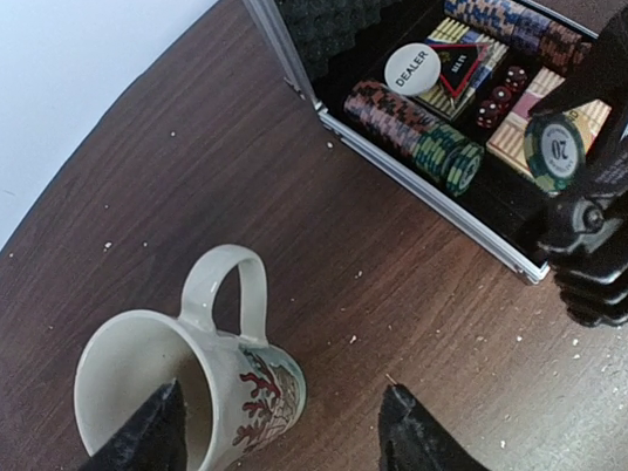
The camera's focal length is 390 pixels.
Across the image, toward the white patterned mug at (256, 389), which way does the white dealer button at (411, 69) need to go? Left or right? left
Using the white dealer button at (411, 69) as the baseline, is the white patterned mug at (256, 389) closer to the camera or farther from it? closer
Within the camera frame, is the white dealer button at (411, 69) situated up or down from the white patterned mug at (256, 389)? up
